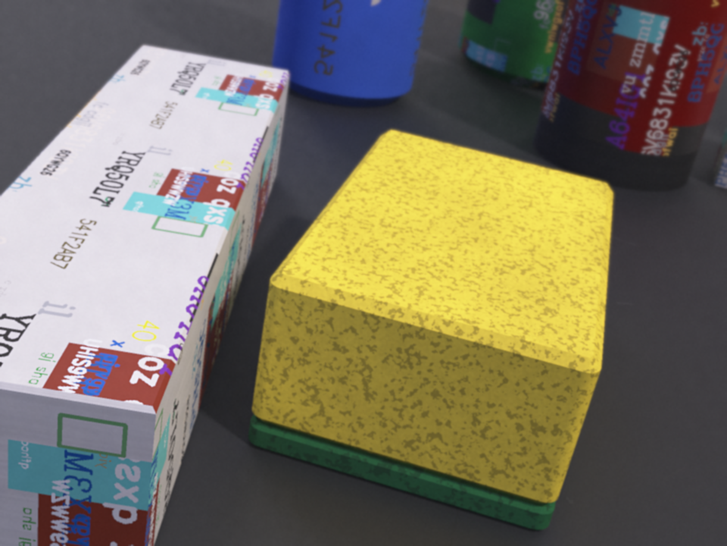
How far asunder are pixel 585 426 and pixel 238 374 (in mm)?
82

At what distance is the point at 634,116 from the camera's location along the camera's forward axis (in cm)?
36.5

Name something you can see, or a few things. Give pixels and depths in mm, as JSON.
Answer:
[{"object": "sponge", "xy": [441, 328], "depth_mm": 182}]

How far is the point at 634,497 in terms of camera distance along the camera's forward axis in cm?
21.1

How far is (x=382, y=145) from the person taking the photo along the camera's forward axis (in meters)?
0.258

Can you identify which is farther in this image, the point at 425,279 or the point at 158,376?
the point at 425,279

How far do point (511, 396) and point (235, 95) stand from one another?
0.141m

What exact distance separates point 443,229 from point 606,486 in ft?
0.215

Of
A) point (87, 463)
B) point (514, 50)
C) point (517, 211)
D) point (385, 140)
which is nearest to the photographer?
point (87, 463)

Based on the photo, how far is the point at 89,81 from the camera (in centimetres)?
38.3

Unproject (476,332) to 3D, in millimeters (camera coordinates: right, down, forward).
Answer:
(21, 11, 182)

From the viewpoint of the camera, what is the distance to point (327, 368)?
0.191 m

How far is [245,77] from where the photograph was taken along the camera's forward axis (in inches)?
11.84

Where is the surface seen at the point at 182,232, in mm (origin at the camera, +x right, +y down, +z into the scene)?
(-37, -8, 204)

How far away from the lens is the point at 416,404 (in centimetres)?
19.0

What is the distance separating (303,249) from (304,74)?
218 mm

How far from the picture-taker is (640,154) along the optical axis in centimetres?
37.1

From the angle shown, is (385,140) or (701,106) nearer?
(385,140)
